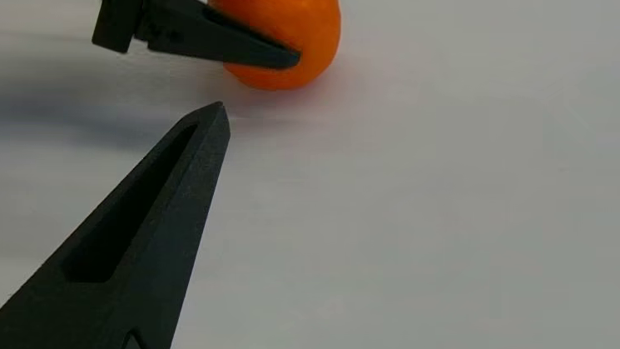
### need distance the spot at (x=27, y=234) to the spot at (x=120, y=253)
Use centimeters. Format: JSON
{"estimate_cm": 21.7}

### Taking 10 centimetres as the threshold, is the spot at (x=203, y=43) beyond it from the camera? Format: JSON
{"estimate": true}

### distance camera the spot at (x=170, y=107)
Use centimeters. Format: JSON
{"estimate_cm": 34.9}

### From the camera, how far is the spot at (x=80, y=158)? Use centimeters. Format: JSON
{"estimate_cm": 31.5}

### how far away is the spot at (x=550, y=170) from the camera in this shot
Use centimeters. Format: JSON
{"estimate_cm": 31.4}

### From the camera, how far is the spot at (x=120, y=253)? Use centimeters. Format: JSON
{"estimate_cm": 9.7}

